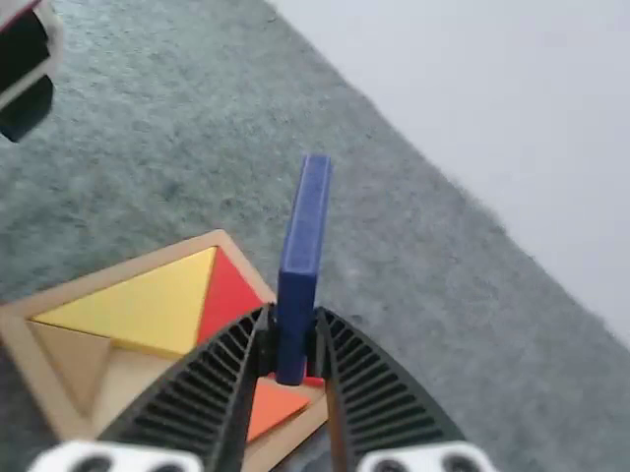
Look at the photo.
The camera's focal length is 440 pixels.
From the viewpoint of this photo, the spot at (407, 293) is 29 cm away.
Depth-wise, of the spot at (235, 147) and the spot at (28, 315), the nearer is the spot at (28, 315).
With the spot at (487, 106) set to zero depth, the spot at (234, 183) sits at -10 cm.
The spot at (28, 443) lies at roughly 17 cm from the camera.
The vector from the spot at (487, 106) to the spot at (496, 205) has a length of 9 cm.
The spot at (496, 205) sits 41 cm from the camera.
